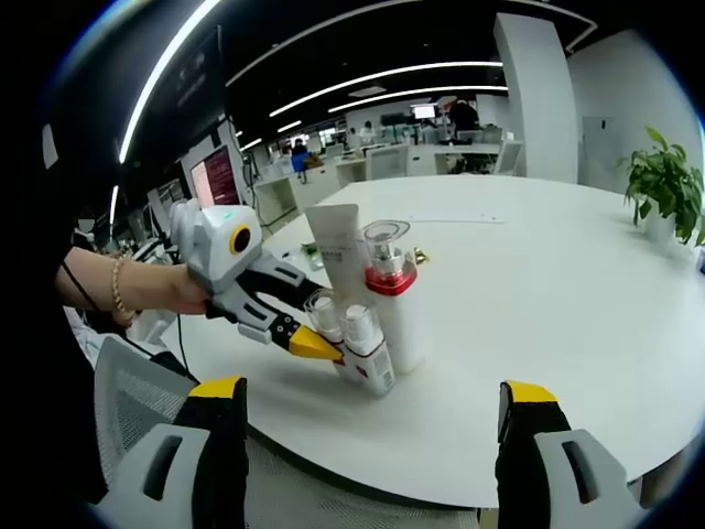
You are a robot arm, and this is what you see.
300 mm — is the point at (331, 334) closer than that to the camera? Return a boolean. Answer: true
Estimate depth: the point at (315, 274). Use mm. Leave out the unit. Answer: 480
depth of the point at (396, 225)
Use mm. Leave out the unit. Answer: 178
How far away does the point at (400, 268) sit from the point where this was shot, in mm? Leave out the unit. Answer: 182
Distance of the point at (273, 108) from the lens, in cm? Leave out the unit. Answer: 425.6
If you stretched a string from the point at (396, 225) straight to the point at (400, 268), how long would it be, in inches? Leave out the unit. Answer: 1.3
